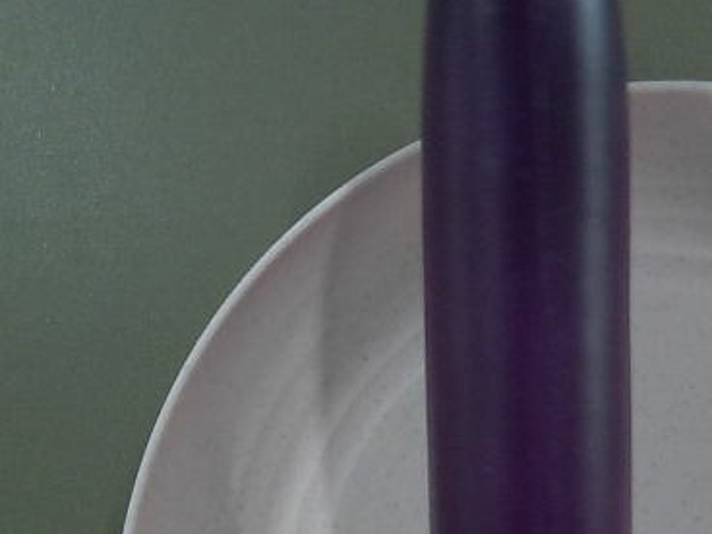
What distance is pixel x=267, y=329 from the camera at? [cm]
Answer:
20.9 centimeters.
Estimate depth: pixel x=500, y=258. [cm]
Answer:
16.8 centimeters.
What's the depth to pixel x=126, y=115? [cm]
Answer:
26.3 centimeters.
